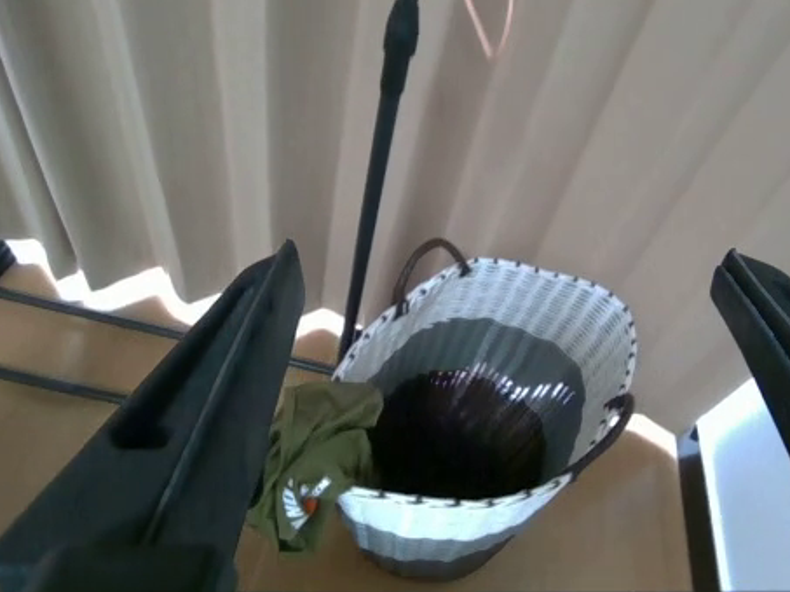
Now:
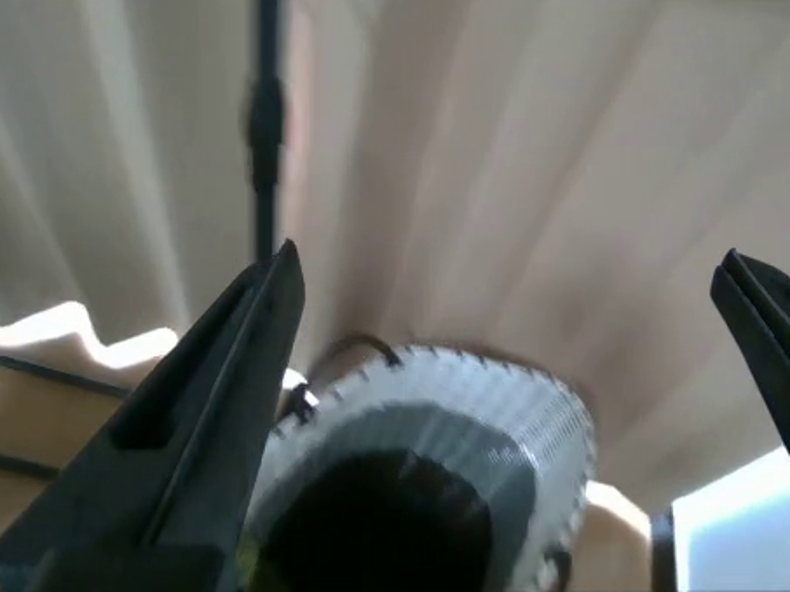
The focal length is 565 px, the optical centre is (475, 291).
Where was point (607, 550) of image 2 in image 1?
[641, 472]
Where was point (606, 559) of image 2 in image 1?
[641, 480]
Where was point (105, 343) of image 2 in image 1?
[187, 301]
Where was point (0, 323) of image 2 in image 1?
[93, 288]
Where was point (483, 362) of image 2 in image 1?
[537, 271]
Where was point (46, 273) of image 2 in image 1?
[140, 242]
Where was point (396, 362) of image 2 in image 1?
[464, 269]
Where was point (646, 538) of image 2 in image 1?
[673, 457]
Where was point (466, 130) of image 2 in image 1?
[526, 61]
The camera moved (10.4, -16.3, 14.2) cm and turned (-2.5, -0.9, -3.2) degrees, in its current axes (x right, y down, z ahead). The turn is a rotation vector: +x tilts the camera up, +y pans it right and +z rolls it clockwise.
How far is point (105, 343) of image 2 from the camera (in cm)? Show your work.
In image 1: (187, 301)
Lens distortion: small
Corrected for the turn = (187, 301) rotated by (2.5, 0.9, 3.2) degrees = (198, 261)
Shift in x = 198 - 105 = 93 px
Pixels from centre = 198 - 475 = -277 px
Depth = (focal length * move right - pixels from centre * move ahead) / shift = (565 * 10.4 - (-277) * 14.2) / 93 = (5876 - (-3933.4)) / 93 = 9809.4 / 93 = 105.5 cm
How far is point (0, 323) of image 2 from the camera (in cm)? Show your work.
In image 1: (93, 288)
Lens distortion: too large to triangulate
Depth by eye ≈ 101.1 cm
